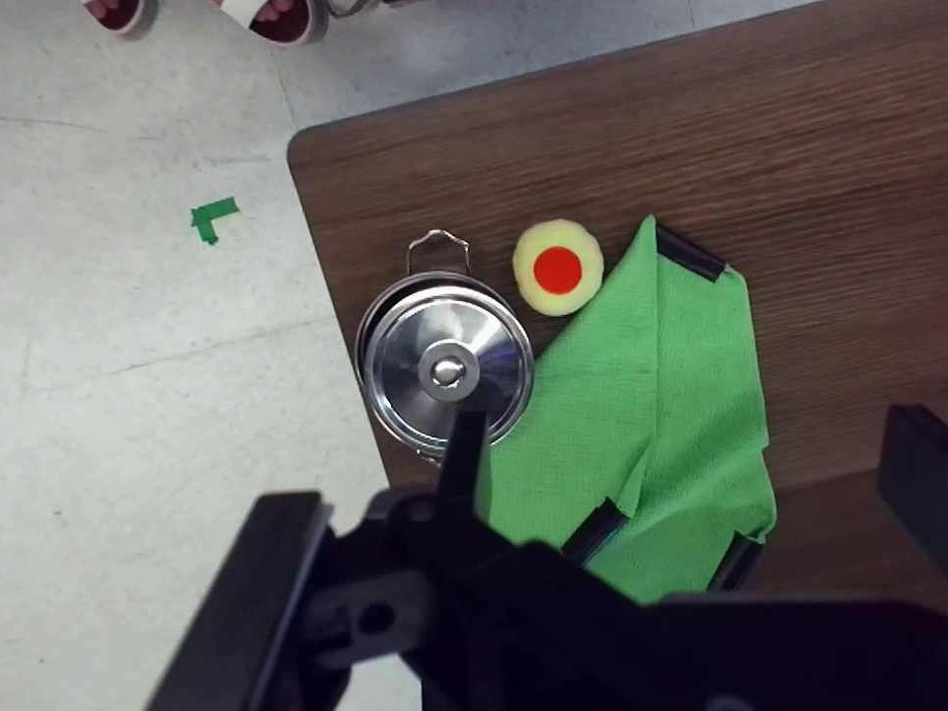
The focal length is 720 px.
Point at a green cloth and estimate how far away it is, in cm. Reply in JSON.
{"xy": [639, 433], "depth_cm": 46.4}
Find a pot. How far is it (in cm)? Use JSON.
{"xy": [441, 349], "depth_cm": 42.7}
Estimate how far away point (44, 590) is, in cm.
130.1
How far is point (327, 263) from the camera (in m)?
0.448
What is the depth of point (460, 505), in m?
0.120
